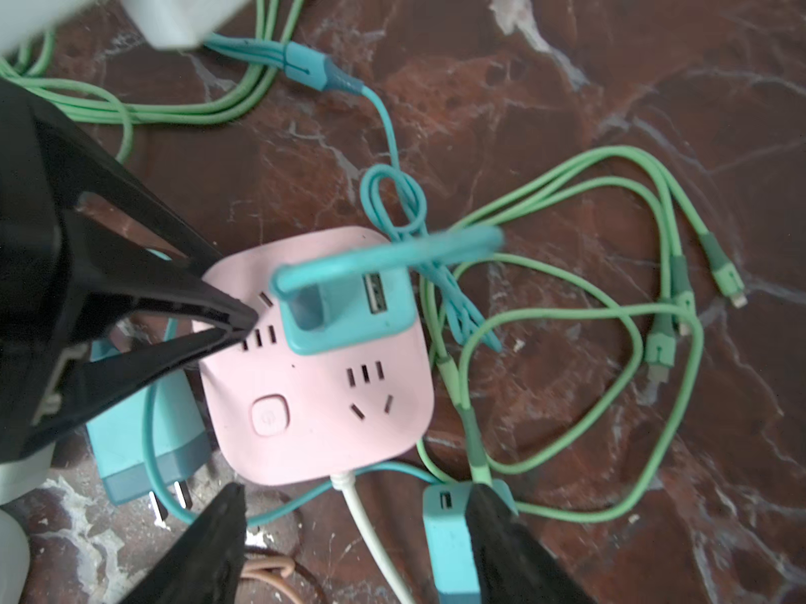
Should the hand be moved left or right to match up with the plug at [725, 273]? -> Right, as far as I can tell.
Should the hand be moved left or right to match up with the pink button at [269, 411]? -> Left, as far as I can tell.
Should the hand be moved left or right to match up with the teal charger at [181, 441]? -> Left, as far as I can tell.
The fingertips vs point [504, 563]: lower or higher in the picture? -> In the picture, the fingertips appear higher than point [504, 563].
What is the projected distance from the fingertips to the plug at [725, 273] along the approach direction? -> Approx. 9.7 cm.
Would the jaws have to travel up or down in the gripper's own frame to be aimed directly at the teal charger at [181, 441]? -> It's down.
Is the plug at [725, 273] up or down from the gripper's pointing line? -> The gripper should go up.
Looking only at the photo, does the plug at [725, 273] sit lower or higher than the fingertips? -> The plug at [725, 273] is higher in the photo.
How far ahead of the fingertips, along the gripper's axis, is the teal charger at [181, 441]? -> 5.0 cm ahead.
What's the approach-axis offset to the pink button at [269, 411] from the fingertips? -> Close to 5.0 cm.
